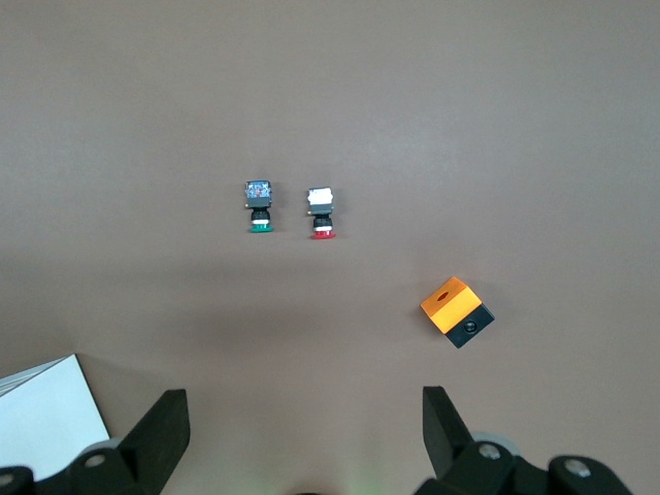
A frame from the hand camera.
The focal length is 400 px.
pixel (x=245, y=315) camera depth: 66 centimetres
pixel (x=416, y=380) camera depth: 67 centimetres
pixel (x=171, y=231) camera depth: 64 centimetres
pixel (x=21, y=381) camera depth: 59 centimetres
pixel (x=485, y=19) camera depth: 59 centimetres
pixel (x=452, y=29) camera depth: 59 centimetres
pixel (x=21, y=381) / pixel (x=485, y=19) distance: 88 centimetres
